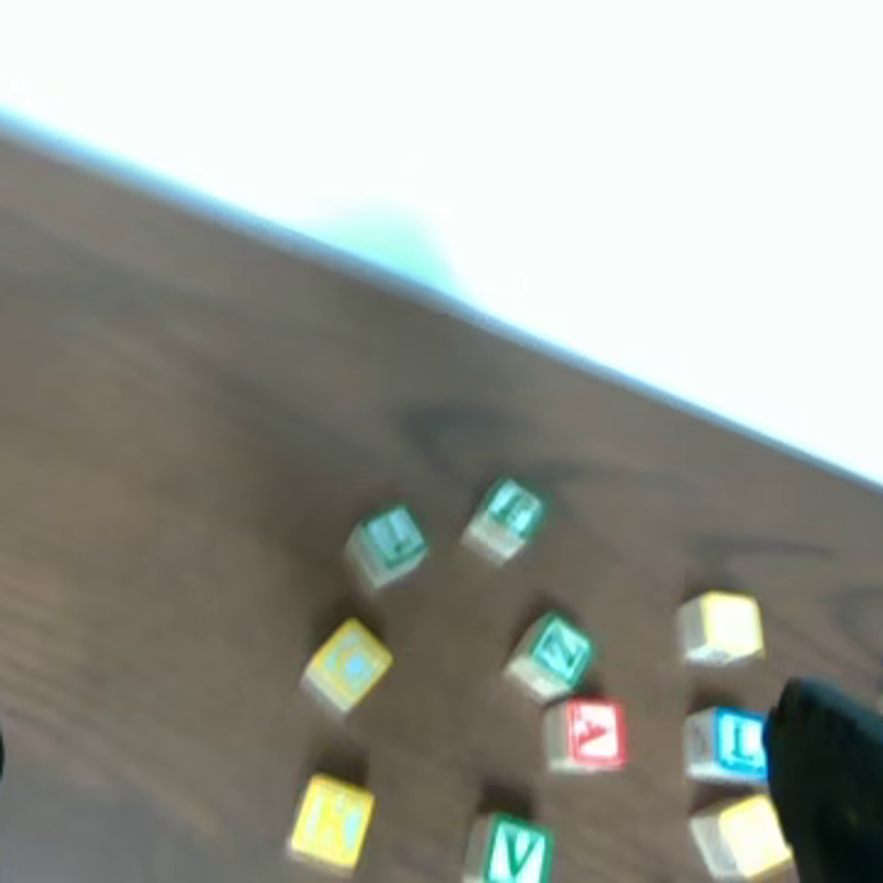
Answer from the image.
Operator: Should the light-wood cube seen at (722, 621) go left or right if it is to be horizontally centred in this photo?
Robot: Left.
Operator: Relative to the yellow-faced cube seen at (351, 661), tell me if the light-wood cube seen at (722, 621) is right or left in the image.
Robot: Right.
Operator: Is the light-wood cube seen at (722, 621) less wide than 2 cm? Answer yes or no.
Robot: No.
